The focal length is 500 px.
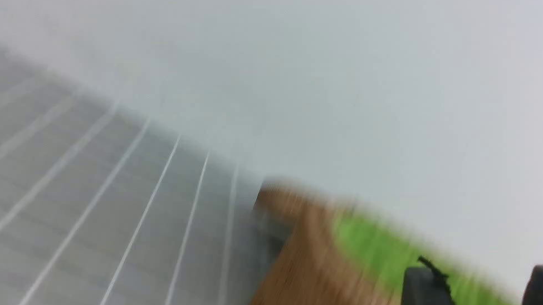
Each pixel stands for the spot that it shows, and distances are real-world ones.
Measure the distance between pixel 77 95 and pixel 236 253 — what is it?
33.6 centimetres

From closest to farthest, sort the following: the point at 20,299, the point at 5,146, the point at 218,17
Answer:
1. the point at 20,299
2. the point at 5,146
3. the point at 218,17

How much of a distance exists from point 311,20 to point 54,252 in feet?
1.399

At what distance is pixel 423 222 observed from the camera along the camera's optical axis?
0.803m

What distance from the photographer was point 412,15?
662 mm

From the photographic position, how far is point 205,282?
50.2cm

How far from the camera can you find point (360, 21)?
670 millimetres

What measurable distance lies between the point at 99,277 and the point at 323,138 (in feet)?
1.344

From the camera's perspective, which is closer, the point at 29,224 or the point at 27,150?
the point at 29,224

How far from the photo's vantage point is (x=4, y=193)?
1.509 feet

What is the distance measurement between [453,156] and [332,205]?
0.377 metres

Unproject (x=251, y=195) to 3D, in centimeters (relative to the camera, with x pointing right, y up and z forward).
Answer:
(-3.1, -6.7, 78.4)

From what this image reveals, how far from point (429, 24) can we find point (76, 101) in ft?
1.629

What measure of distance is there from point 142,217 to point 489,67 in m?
0.496

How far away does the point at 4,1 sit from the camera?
0.664m

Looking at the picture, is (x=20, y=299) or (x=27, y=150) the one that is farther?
(x=27, y=150)

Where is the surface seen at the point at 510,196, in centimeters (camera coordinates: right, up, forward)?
(37.5, -7.0, 77.9)

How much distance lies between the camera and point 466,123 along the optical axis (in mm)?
726

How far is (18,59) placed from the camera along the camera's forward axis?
27.55 inches

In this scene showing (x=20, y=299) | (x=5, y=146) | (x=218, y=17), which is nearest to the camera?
(x=20, y=299)

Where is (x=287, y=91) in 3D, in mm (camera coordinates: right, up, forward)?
(22, 86, 715)

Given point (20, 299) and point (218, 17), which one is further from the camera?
point (218, 17)

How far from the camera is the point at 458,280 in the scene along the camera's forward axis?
508 mm
